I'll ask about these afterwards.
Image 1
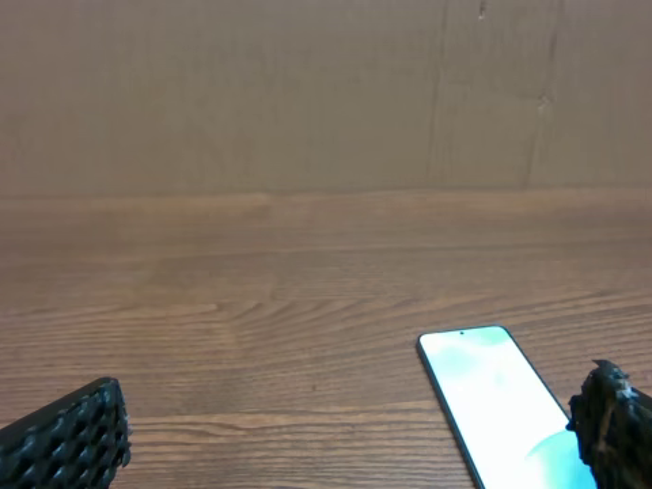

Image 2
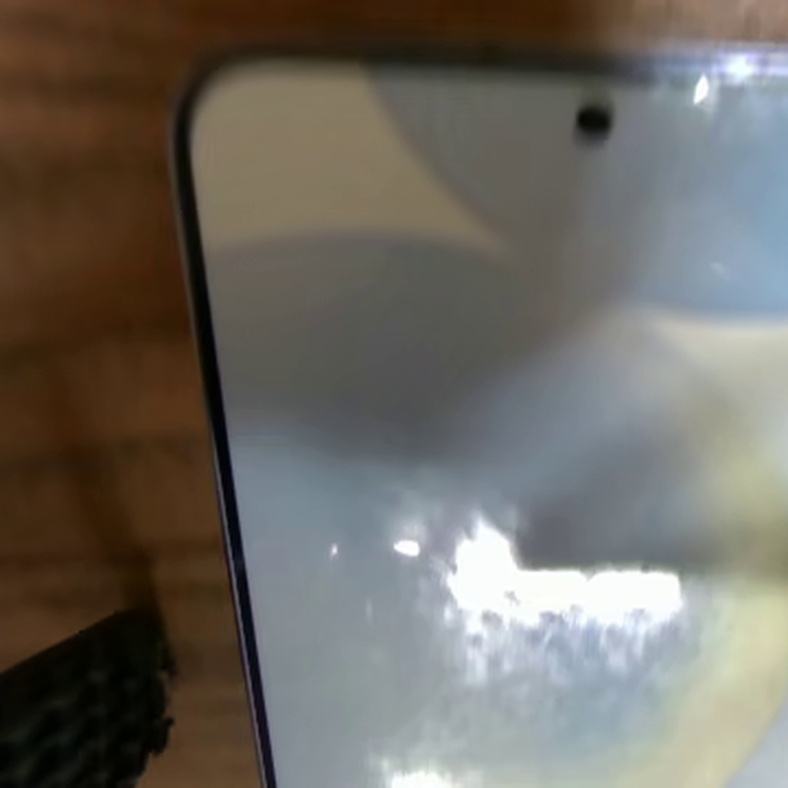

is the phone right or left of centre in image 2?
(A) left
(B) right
B
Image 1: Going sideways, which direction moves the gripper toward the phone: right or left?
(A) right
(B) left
A
